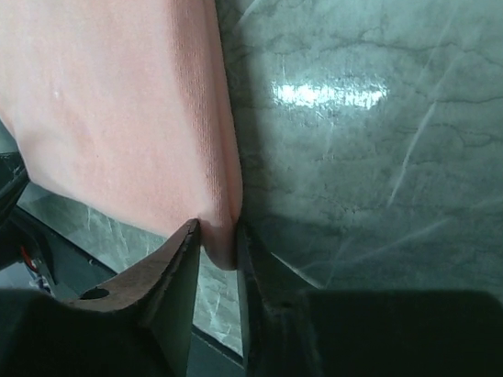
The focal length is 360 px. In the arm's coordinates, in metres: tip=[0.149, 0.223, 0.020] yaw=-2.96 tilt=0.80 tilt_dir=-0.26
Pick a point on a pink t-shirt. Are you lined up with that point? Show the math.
Pink t-shirt: pixel (105, 94)
Spot straight below the gripper: (217, 229)
Error right in the image ≈ -0.065 m
Error up in the image ≈ 0.043 m
Image right, in the arm's axes = (cos(yaw), sin(yaw)) = (cos(-2.96), sin(-2.96)) = (-0.984, -0.181)
Image up, in the arm's axes = (-sin(yaw), cos(yaw)) = (0.181, -0.984)
Move = error right × image right + error up × image up = -0.065 × (-0.984, -0.181) + 0.043 × (0.181, -0.984) = (0.072, -0.031) m
Goal = tip + move = (0.149, 0.223) + (0.072, -0.031) = (0.221, 0.192) m
Distance to move = √(0.072² + (-0.031)²) = 0.078 m
Lined up (within 0.02 m)? 0.078 ≥ 0.02, so no
